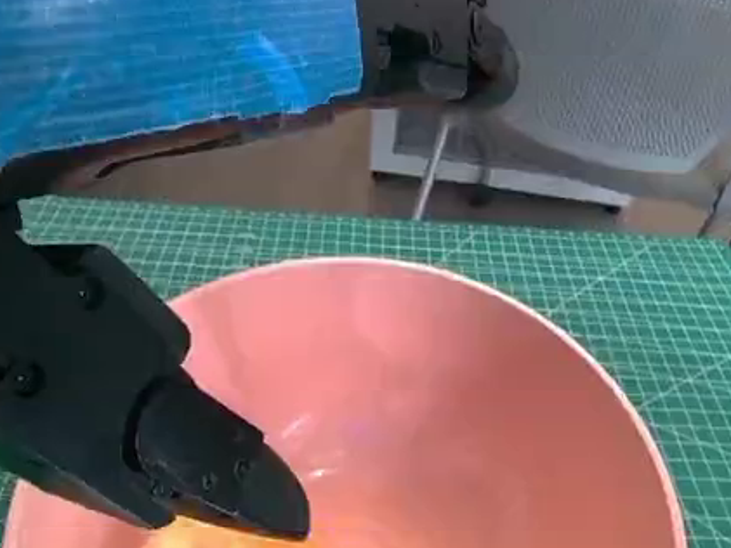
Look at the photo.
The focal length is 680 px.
(1) How far away does the spot at pixel (634,120) sit from the point where this was shot?
Solution: 99.2 centimetres
(2) How much extra distance from the camera does the spot at pixel (646,160) have compared with the spot at pixel (440,240)?
Solution: 58.5 centimetres
(3) If I drew a straight line from the spot at pixel (646,160) to the spot at pixel (386,351), how long would it be?
Solution: 88.7 centimetres
(4) Give the depth of the spot at pixel (702,193) relative to the camera.
Solution: 111.0 centimetres
(5) I want the one farther from the camera, the spot at pixel (386,351) or the spot at pixel (570,248).
Solution: The spot at pixel (570,248)
